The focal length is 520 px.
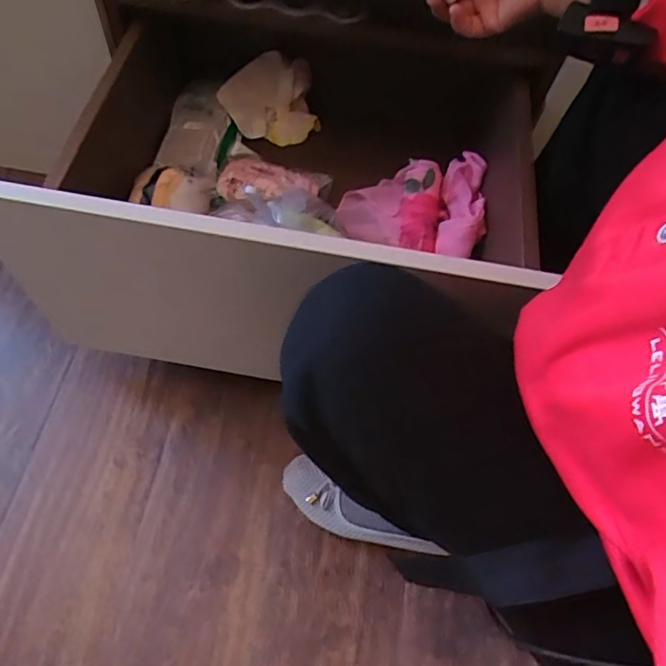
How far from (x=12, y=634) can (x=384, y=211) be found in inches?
28.19

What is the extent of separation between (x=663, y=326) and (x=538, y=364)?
0.243 feet

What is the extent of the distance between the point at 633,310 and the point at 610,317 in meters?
0.011

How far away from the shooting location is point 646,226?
0.271 metres

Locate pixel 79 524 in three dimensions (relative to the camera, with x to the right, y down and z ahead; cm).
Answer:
(-32.3, 24.4, 63.9)

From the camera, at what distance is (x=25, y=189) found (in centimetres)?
44.2

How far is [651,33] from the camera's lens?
408 mm

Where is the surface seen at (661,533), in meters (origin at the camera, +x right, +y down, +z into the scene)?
(0.138, 0.084, 0.225)

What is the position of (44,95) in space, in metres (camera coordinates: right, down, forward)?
(-0.563, -0.463, 0.987)

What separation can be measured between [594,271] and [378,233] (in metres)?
0.474

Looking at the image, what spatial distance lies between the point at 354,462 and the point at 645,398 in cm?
17.3

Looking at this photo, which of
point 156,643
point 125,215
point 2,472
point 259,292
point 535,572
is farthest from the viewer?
point 2,472

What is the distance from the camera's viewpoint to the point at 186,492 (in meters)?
0.670

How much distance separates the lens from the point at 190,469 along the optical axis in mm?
686

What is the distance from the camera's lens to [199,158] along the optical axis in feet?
2.495

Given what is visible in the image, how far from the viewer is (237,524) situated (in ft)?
2.143

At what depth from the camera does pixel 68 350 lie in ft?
2.402

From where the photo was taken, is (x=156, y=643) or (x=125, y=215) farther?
(x=156, y=643)

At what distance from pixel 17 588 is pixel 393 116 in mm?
805

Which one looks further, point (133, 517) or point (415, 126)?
point (415, 126)

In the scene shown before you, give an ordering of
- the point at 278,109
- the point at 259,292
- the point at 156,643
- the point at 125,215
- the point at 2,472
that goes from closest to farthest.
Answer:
the point at 125,215 → the point at 259,292 → the point at 156,643 → the point at 2,472 → the point at 278,109

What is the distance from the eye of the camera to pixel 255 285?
50.9cm

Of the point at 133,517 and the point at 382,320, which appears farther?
the point at 133,517
